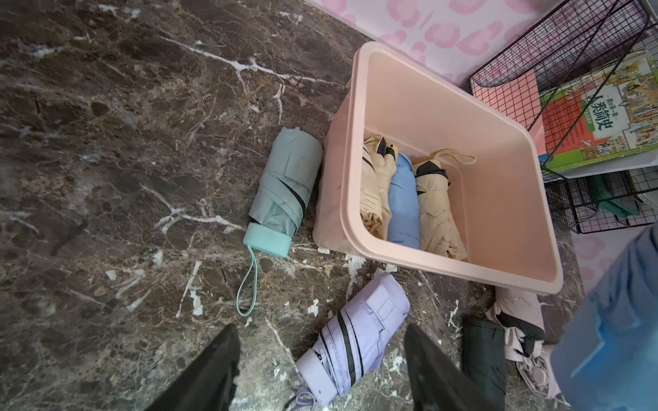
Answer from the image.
Input: Imagine a barrier running down the right edge of the frame. Which would be nearer to it sideways, the mint umbrella at column 284, row 185 or the black umbrella at column 484, row 355?
Output: the black umbrella
Input: A tight bounding box around the black umbrella at column 484, row 355 must grow to also include the mint umbrella at column 284, row 185. Which side edge has to be pushed outward, the left or right one?
Output: left
